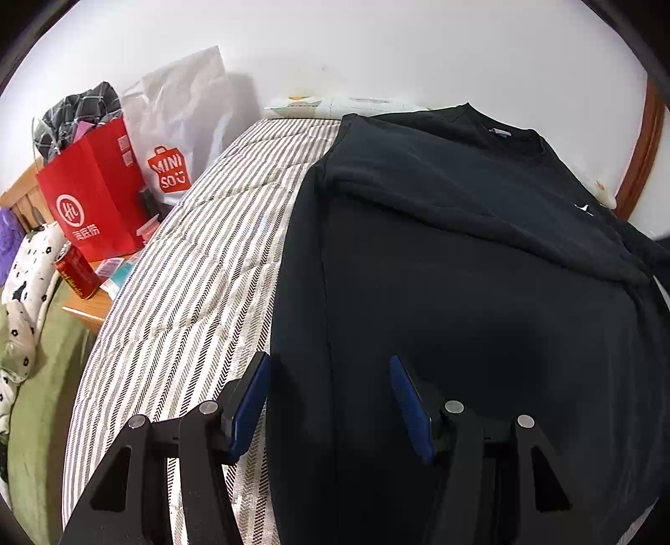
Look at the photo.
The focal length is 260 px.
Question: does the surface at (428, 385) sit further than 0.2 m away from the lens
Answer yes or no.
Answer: No

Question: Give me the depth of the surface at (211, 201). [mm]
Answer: 219 mm

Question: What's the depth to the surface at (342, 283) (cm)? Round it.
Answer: 15 cm

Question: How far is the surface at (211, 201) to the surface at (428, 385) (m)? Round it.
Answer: 0.23 m

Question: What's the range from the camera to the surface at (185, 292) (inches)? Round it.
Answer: 6 in

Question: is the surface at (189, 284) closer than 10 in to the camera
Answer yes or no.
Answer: Yes

